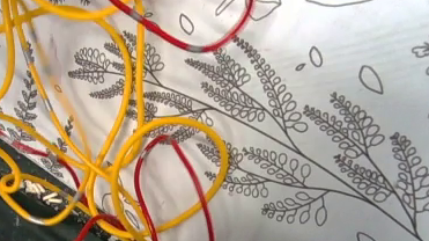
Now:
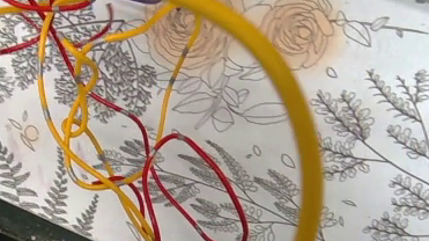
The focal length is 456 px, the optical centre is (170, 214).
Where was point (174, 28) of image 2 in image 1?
out of view
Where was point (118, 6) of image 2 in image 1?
out of view
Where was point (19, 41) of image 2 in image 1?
out of view
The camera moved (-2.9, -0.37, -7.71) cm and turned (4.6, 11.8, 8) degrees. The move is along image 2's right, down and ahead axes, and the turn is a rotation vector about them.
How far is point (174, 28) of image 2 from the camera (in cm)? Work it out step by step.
In image 1: out of view, so can't triangulate
Estimated depth ≈ 18.4 cm
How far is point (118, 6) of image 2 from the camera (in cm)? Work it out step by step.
In image 1: out of view, so can't triangulate
Estimated depth ≈ 18.9 cm
